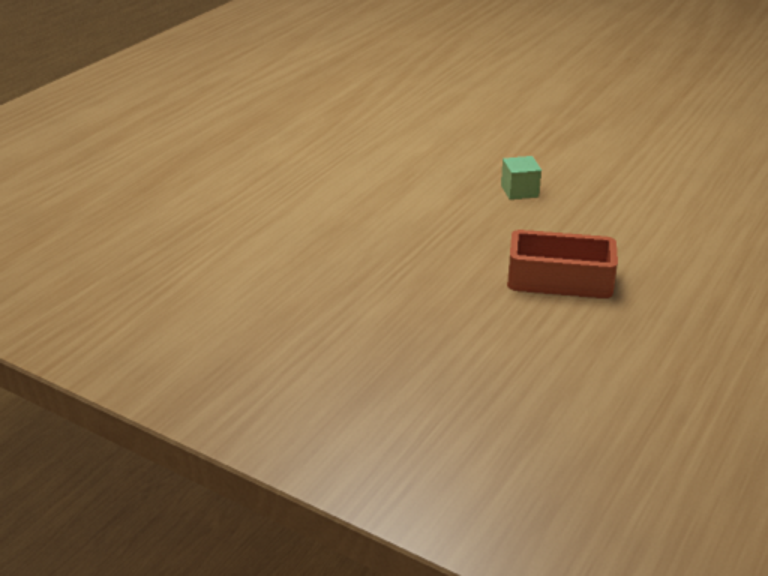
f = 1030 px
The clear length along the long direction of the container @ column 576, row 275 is 2.8 inches.
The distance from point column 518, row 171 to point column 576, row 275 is 6.1 inches.
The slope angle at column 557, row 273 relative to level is 90 degrees.
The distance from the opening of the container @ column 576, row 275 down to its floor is 1.0 inches.
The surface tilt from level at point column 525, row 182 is 90 degrees.
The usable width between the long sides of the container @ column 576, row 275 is 1.3 inches.
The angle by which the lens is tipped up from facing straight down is 56 degrees.
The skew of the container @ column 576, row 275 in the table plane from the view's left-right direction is 8 degrees.
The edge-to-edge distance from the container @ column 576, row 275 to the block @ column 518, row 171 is 3.9 inches.
